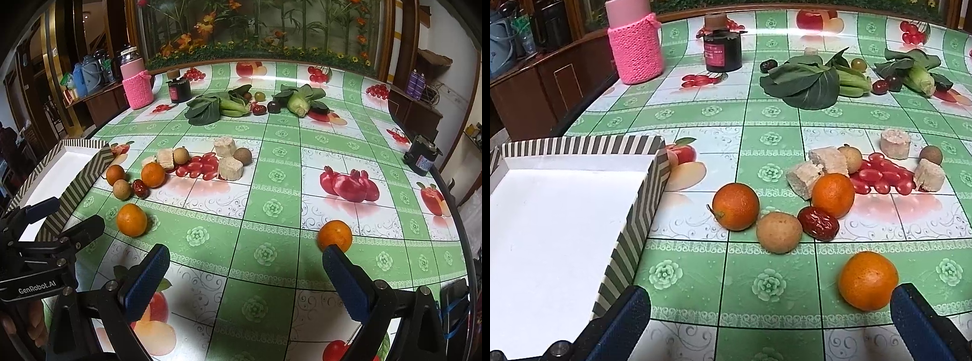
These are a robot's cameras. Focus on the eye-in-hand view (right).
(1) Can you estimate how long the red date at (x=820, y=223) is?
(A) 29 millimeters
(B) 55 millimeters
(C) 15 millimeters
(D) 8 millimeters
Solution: (A) 29 millimeters
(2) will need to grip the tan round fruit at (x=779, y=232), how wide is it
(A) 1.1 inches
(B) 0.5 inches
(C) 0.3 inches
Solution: (A) 1.1 inches
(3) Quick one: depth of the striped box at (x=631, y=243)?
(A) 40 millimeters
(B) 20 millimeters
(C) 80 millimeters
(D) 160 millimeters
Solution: (D) 160 millimeters
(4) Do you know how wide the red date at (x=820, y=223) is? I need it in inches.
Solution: 0.7 inches.
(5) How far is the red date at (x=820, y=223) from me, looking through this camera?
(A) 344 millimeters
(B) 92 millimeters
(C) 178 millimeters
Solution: (C) 178 millimeters
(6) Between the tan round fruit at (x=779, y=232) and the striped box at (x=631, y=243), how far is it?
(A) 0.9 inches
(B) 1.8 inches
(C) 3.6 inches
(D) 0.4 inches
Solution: (C) 3.6 inches
